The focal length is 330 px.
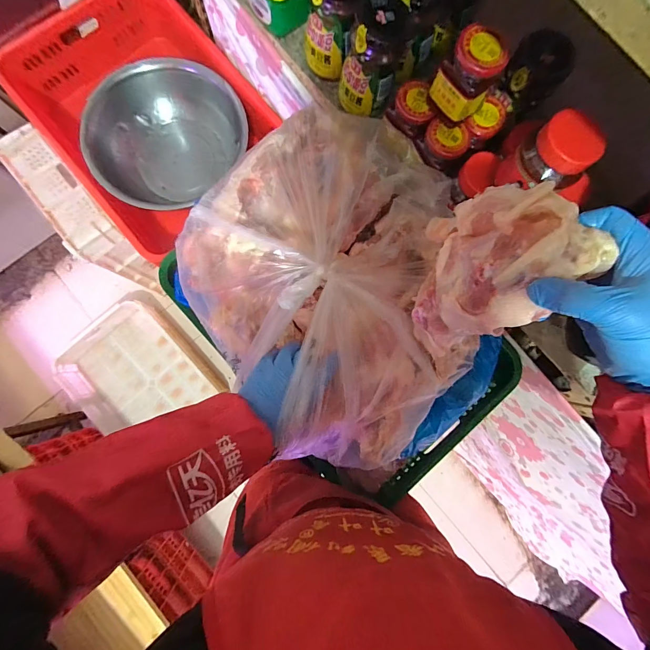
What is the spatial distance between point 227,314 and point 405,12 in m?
0.49

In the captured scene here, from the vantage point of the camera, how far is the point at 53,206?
874 millimetres

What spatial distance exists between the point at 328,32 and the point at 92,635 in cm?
134.3

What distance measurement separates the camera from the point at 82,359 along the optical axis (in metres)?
1.32

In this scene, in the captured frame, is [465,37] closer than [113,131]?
Yes

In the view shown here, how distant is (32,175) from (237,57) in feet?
2.08

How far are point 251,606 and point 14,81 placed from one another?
1178 millimetres

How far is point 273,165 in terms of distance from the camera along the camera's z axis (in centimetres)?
49.0

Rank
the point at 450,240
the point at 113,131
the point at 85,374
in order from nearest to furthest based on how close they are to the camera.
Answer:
1. the point at 450,240
2. the point at 113,131
3. the point at 85,374

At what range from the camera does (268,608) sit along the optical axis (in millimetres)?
231

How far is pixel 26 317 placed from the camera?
1.37 meters

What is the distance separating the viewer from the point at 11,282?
1.37 metres

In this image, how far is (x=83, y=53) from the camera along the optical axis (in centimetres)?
86.5

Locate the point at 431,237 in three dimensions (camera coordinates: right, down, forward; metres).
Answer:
(0.109, -0.090, 0.341)

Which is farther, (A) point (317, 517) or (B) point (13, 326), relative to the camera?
(B) point (13, 326)

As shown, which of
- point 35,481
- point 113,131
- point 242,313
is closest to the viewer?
point 35,481

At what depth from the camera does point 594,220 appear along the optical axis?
0.25 m

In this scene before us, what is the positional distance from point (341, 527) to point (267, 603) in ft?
0.45

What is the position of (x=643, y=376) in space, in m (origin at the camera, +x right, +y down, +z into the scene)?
(0.212, 0.034, 0.221)

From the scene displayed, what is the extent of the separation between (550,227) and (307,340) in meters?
0.27

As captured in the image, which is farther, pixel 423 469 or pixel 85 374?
pixel 85 374

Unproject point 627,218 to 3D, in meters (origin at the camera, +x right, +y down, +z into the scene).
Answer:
(0.214, -0.075, 0.235)

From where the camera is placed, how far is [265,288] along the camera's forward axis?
0.45 metres
